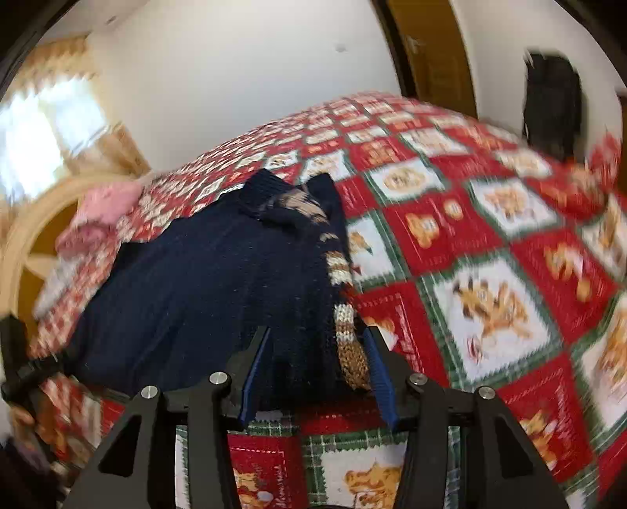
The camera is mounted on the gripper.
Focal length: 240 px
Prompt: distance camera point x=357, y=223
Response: 22.7 centimetres

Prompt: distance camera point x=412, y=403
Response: 6.3 centimetres

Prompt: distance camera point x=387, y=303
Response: 15.8 centimetres

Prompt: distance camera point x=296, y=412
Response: 13.3 centimetres

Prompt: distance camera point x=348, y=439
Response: 11.2 centimetres

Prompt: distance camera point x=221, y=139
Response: 182.5 centimetres

